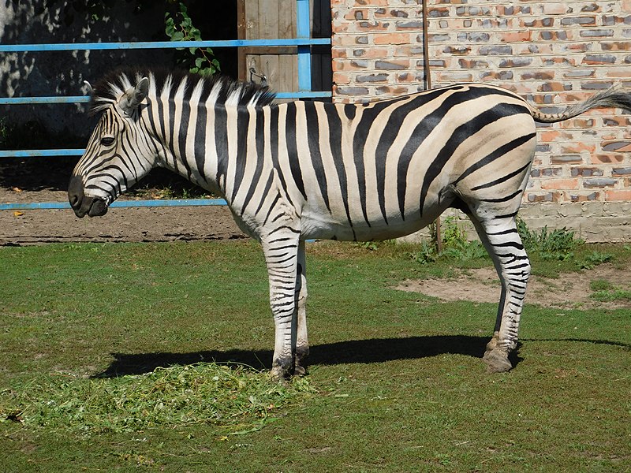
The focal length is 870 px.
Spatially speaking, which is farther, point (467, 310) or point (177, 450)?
point (467, 310)

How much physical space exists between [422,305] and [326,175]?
2.88 metres

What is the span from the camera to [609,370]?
6473 mm

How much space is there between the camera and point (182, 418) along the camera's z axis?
559cm

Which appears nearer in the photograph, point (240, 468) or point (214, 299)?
point (240, 468)

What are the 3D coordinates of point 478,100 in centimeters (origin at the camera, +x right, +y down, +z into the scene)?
(119, -99, 636)

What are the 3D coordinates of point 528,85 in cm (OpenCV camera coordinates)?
(261, -185, 1067)

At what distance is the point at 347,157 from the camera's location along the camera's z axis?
6.32 metres

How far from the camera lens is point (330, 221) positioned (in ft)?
20.9

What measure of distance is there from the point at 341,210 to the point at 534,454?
2230 millimetres

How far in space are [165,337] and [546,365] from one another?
3.28m

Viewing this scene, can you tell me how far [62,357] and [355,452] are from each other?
3115 mm

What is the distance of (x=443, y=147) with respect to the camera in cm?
628

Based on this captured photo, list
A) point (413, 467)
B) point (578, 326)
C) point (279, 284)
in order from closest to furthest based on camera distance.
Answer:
point (413, 467)
point (279, 284)
point (578, 326)

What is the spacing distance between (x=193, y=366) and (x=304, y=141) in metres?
1.82

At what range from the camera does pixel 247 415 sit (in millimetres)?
5672

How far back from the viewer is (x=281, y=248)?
616 centimetres

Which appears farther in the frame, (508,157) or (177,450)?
(508,157)

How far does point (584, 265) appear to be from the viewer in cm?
995

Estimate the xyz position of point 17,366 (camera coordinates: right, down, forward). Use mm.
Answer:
(-2351, 1031, 6875)

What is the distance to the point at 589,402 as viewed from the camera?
582 cm

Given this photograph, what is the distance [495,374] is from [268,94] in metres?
2.69

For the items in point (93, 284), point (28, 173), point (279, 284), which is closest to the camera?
point (279, 284)
